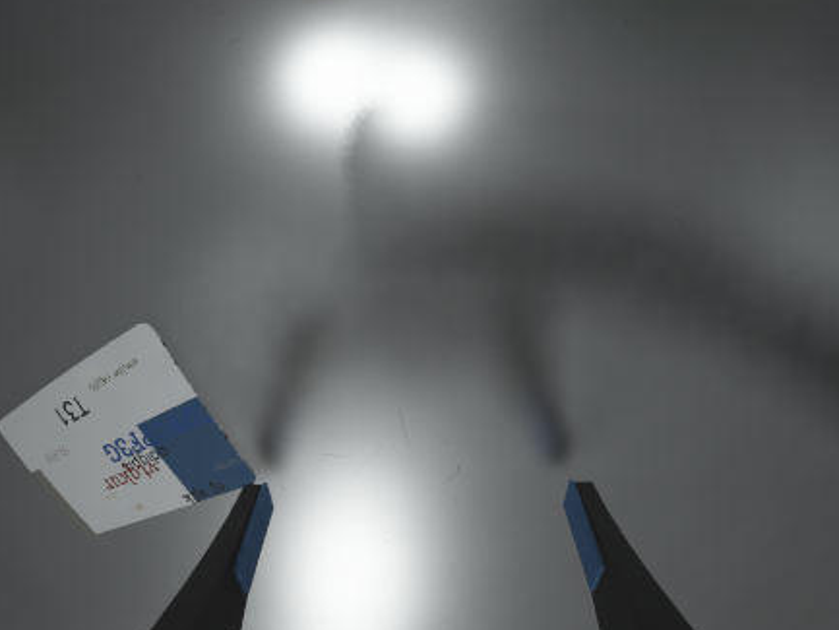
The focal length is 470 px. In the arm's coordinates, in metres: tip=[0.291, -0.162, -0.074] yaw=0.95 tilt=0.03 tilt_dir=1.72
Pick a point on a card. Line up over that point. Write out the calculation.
Card: at (124, 437)
Going straight down, the gripper lands at: (417, 478)
Gap right in the picture ≈ -0.084 m
Gap up in the picture ≈ 0.014 m
Picture right, in the arm's axes = (cos(yaw), sin(yaw)) = (cos(0.95), sin(0.95)) = (0.582, 0.813)
Picture up, in the arm's axes = (-sin(yaw), cos(yaw)) = (-0.813, 0.582)
Move = gap right × picture right + gap up × picture up = -0.084 × (0.582, 0.813) + 0.014 × (-0.813, 0.582) = (-0.060, -0.060) m
Target = tip + move = (0.291, -0.162) + (-0.060, -0.060) = (0.231, -0.222) m
Length of the move = √((-0.060)² + (-0.060)²) = 0.085 m
Lined up before the move (within 0.02 m)? 0.085 ≥ 0.02, so no
